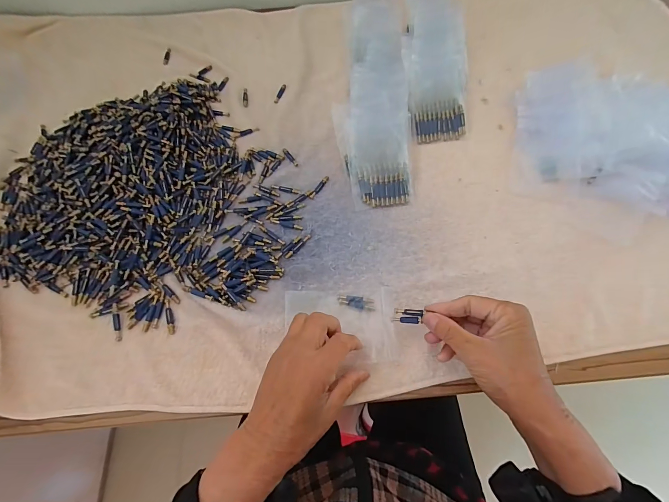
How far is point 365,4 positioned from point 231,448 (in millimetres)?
651

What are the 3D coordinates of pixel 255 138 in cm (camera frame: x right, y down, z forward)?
(-11.4, -16.4, 46.1)

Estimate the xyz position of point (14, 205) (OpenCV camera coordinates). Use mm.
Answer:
(-422, -60, 420)

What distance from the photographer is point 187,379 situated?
1.051ft

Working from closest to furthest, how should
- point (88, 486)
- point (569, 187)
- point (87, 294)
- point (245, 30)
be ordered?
point (87, 294), point (569, 187), point (245, 30), point (88, 486)

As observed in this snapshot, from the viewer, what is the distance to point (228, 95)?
50.3 cm

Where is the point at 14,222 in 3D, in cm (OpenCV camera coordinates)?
(-40.6, -3.6, 40.4)

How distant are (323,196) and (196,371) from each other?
0.246 meters

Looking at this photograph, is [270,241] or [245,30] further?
[245,30]

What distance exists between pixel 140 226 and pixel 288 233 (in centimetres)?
17.8

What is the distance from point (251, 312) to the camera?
346 millimetres

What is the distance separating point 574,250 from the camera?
36.8 centimetres

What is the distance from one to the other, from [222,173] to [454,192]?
0.308 m

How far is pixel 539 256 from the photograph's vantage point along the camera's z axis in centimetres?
36.8

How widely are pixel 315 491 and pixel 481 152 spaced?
18.12 inches

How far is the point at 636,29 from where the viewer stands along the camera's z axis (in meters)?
0.542

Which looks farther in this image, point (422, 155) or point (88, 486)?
point (88, 486)

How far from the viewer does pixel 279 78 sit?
0.514 m

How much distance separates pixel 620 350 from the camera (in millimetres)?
322

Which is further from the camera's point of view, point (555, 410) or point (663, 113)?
point (663, 113)

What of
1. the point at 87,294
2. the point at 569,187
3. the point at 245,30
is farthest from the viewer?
the point at 245,30

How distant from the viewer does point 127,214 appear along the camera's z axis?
1.284 ft

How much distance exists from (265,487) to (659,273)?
0.447m
